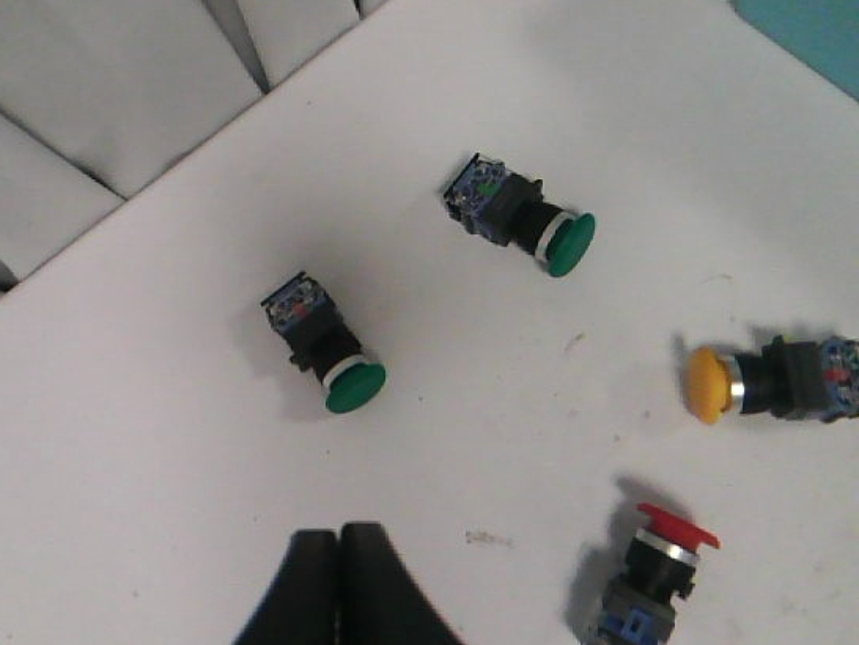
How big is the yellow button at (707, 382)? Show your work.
Actual size ~ 3.7 cm
Edges: (707, 348), (707, 423)
Apparent size = 423 - 348 = 75 px
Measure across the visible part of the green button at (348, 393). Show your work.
Actual size ~ 3.6 cm
Edges: (331, 411), (379, 363)
Apparent size = sqrt((379 - 331)**2 + (411 - 363)**2) = 68 px
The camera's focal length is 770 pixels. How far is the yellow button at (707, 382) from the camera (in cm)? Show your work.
Distance from the camera = focal length * actual size / apparent size = 770 * 3.7 / 75 = 38.0 cm
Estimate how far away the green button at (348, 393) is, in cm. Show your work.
Distance from the camera = focal length * actual size / apparent size = 770 * 3.6 / 68 = 40.8 cm
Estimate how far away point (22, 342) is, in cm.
48.4
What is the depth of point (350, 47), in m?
0.49
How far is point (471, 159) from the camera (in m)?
0.44
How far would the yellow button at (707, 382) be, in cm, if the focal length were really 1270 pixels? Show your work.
Distance from the camera = focal length * actual size / apparent size = 1270 * 3.7 / 75 = 62.7 cm
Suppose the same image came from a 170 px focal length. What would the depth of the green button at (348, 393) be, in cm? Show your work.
Distance from the camera = focal length * actual size / apparent size = 170 * 3.6 / 68 = 9.0 cm
